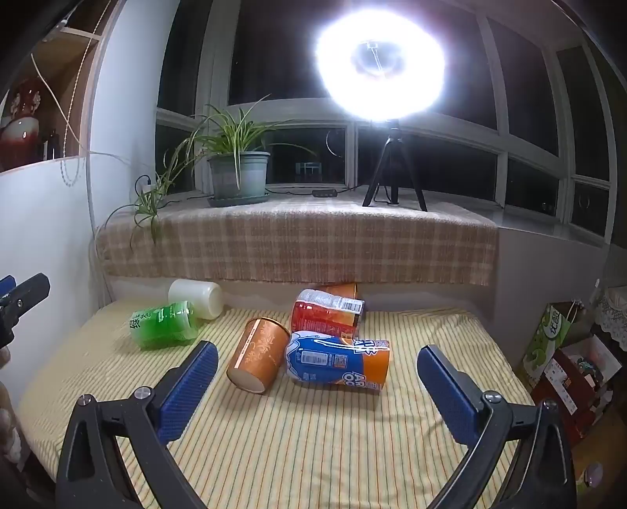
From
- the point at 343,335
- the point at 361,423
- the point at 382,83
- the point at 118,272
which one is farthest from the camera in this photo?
the point at 118,272

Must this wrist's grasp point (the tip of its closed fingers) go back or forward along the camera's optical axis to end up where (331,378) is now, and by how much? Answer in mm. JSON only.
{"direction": "forward", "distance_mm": 137}

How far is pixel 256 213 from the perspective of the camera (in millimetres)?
404

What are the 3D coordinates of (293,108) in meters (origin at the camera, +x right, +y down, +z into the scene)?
(-0.103, -0.777, 0.949)

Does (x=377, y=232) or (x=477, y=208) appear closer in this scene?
(x=377, y=232)

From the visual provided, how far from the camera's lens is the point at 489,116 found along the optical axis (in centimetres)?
89.1

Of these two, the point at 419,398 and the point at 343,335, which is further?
the point at 343,335

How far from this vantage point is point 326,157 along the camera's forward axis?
108.2 centimetres

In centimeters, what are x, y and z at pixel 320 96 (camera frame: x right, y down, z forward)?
(2.6, -84.3, 93.3)

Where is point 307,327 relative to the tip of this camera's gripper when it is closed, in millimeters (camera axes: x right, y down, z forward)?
(-11, 40, 199)

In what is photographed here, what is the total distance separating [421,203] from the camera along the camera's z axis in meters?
0.430

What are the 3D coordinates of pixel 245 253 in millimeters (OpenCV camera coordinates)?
(-126, -34, 427)

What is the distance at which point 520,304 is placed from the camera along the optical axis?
44.9 centimetres

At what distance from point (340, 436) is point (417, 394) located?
11.7 centimetres

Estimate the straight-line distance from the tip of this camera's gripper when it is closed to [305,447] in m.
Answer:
0.167

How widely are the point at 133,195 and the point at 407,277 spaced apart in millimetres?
787

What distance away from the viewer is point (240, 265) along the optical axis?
437 mm

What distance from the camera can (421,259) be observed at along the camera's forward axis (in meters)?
0.415

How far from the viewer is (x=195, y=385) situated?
0.079 m

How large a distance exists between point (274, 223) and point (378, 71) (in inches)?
15.77

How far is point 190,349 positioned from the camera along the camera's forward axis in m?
0.343

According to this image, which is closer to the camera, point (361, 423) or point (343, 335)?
point (361, 423)

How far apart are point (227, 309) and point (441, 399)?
450 millimetres

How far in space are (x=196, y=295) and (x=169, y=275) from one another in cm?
12.1

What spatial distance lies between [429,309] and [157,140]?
3.334ft

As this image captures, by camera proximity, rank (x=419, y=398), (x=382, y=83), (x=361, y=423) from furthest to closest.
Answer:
(x=382, y=83)
(x=419, y=398)
(x=361, y=423)

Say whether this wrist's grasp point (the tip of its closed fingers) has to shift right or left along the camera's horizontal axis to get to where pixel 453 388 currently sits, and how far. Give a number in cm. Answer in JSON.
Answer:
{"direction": "right", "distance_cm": 4.8}
